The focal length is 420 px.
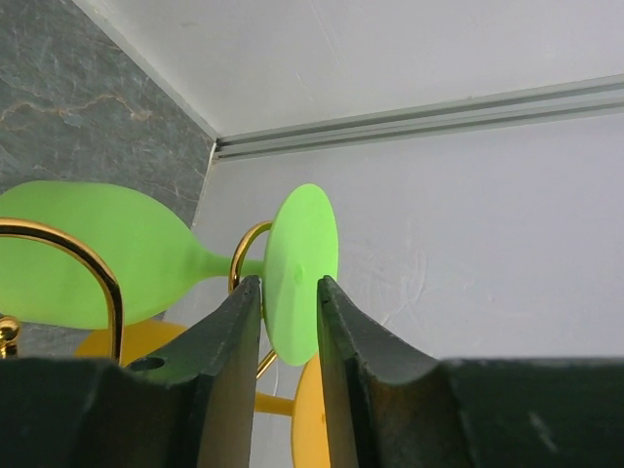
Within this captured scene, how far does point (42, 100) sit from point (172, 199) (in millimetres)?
199

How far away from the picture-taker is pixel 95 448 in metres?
0.03

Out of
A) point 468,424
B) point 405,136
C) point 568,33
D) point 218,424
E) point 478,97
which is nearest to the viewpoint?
point 468,424

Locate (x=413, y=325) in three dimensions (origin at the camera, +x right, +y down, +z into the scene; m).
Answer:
(0.111, 0.100, 0.466)

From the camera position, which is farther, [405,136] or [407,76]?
[405,136]

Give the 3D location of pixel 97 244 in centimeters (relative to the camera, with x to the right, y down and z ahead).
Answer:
(-8.7, 0.4, 16.7)

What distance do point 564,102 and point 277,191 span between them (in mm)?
376

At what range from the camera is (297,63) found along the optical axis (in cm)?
52.4

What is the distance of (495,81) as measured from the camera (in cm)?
50.1

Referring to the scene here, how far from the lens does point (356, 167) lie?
1.933ft

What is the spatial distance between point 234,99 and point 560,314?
1.583 feet

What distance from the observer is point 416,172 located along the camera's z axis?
546mm

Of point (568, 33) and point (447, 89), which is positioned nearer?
point (568, 33)

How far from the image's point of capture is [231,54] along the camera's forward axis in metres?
0.53

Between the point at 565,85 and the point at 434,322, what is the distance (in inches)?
12.03

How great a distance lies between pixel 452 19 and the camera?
1.432ft

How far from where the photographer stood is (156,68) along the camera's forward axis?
1.807ft
